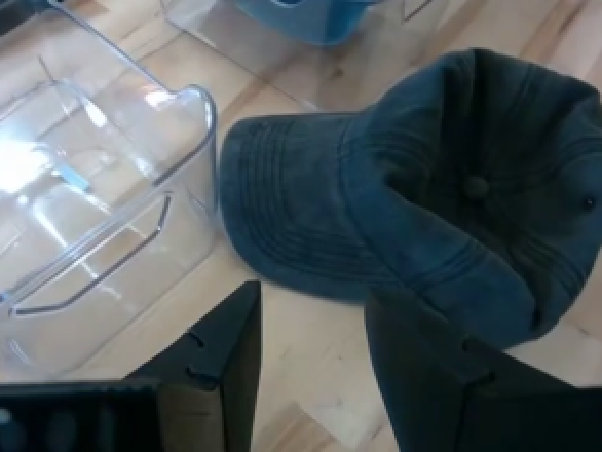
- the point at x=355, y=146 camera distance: 0.249 meters
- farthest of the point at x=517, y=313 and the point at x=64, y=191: the point at x=64, y=191
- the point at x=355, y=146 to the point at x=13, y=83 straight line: 0.302 meters
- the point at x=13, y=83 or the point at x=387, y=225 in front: the point at x=387, y=225
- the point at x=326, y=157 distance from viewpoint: 0.256 meters
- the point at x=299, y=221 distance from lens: 0.247 meters
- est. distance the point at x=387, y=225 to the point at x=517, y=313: 0.082 meters
